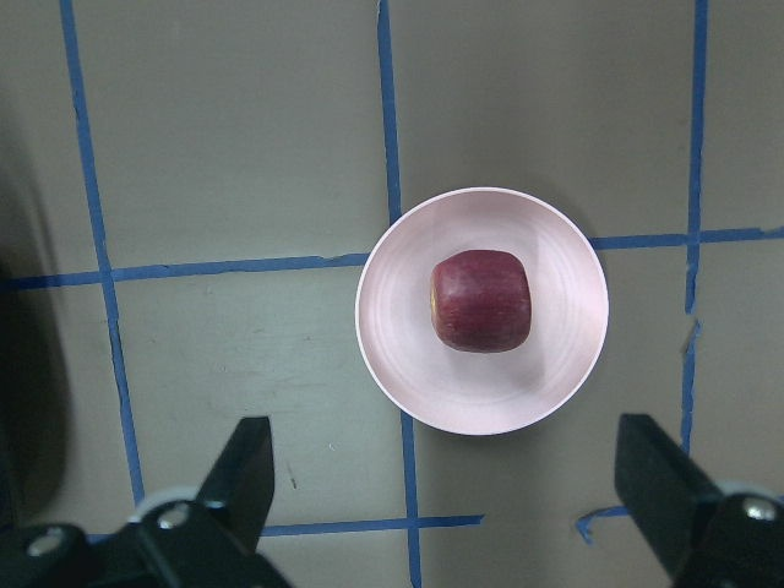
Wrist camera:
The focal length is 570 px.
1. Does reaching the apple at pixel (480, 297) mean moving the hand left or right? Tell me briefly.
Relative to my fingers, the apple at pixel (480, 297) is on my right.
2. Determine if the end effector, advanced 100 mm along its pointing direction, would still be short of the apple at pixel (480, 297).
Yes
